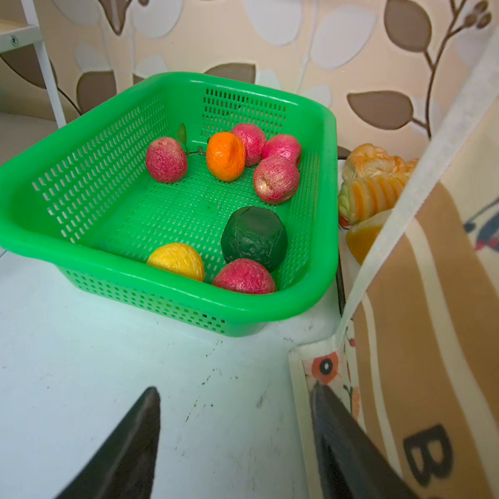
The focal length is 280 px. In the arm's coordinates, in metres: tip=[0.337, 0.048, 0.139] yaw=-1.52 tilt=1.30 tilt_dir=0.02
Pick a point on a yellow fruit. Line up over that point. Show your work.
Yellow fruit: at (175, 257)
Going straight down, the gripper lands at: (207, 482)
Error right in the picture ≈ -0.040 m
Error up in the picture ≈ 0.127 m
Picture right, in the arm's axes = (cos(yaw), sin(yaw)) = (cos(-1.52), sin(-1.52)) = (0.051, -0.999)
Picture up, in the arm's axes = (-sin(yaw), cos(yaw)) = (0.999, 0.051)
Move = error right × picture right + error up × picture up = -0.040 × (0.051, -0.999) + 0.127 × (0.999, 0.051) = (0.125, 0.046) m
New position = tip + move = (0.337, 0.048) + (0.125, 0.046) = (0.462, 0.094) m
Length of the move = √(0.125² + 0.046²) = 0.133 m
Lined up to begin with (within 0.02 m)? 0.133 ≥ 0.02, so no
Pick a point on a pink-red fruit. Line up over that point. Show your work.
Pink-red fruit: at (167, 161)
Going straight down, the gripper lands at: (207, 482)
Error right in the picture ≈ -0.077 m
Error up in the picture ≈ 0.297 m
Picture right, in the arm's axes = (cos(yaw), sin(yaw)) = (cos(-1.52), sin(-1.52)) = (0.051, -0.999)
Picture up, in the arm's axes = (-sin(yaw), cos(yaw)) = (0.999, 0.051)
Move = error right × picture right + error up × picture up = -0.077 × (0.051, -0.999) + 0.297 × (0.999, 0.051) = (0.293, 0.092) m
New position = tip + move = (0.337, 0.048) + (0.293, 0.092) = (0.630, 0.140) m
Length of the move = √(0.293² + 0.092²) = 0.307 m
Lined up to begin with (within 0.02 m)? 0.307 ≥ 0.02, so no
